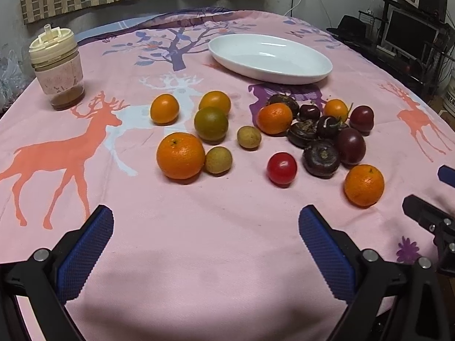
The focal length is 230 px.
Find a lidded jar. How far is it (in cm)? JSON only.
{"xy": [57, 68], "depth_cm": 26.8}
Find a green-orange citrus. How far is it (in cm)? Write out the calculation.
Pixel: (211, 122)
Edges: (194, 125), (228, 125)
Span in pixels = 228 - 194 = 34 px
Physical span ≈ 3.8 cm
Depth = focal length * physical span / span in pixels = 230 * 3.8 / 34 = 25.7 cm
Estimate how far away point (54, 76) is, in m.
0.272
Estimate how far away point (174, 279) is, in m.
0.138
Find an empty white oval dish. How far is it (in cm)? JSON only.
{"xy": [270, 58], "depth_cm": 45.4}
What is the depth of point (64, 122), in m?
0.282
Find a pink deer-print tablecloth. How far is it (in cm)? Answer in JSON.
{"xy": [208, 270], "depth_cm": 14.4}
